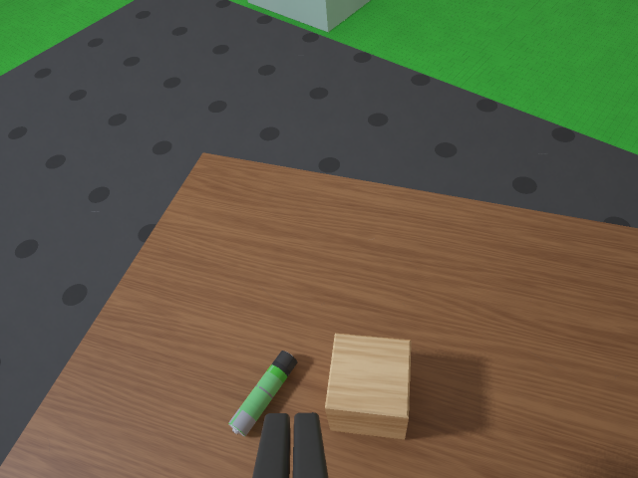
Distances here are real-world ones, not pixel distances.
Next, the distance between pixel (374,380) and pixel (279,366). approximately 5.6 cm
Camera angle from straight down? approximately 37°
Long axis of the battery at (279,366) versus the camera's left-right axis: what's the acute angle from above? approximately 56°
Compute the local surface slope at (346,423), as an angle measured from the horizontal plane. approximately 90°
